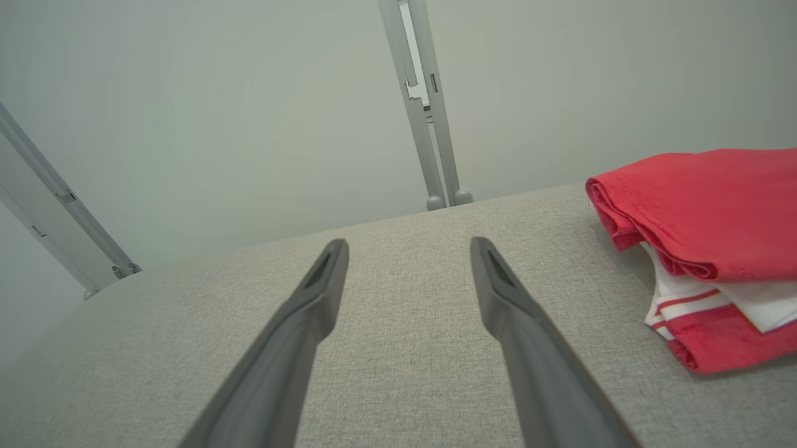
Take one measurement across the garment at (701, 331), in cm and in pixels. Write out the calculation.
Real span ≈ 4.9 cm
Opposite edges: (684, 365), (722, 292)
Apparent span = √((722 − 684)² + (365 − 292)²) = 82 px
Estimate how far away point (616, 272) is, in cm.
24.6
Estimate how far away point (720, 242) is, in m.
0.167
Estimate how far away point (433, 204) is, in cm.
75.9
